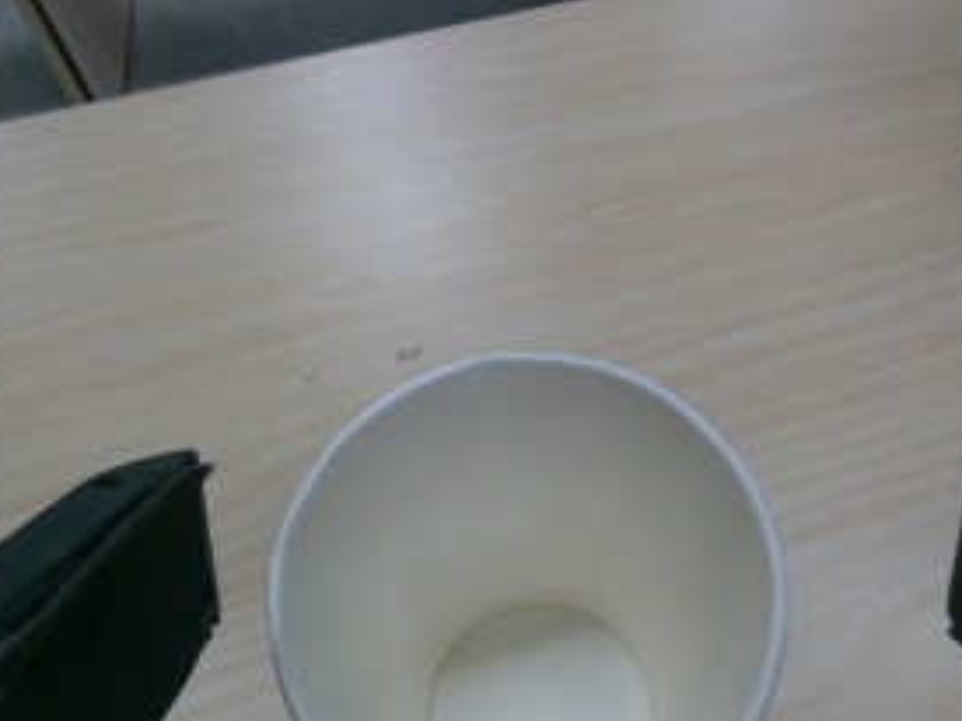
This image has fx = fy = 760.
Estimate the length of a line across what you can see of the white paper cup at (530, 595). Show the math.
Actual size ~ 7.5 cm
Opposite edges: (271, 595), (785, 595)
Size in pixels = 785 - 271 = 514 px
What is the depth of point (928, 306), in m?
0.252
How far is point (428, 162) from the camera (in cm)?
31.3
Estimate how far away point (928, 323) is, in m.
0.247
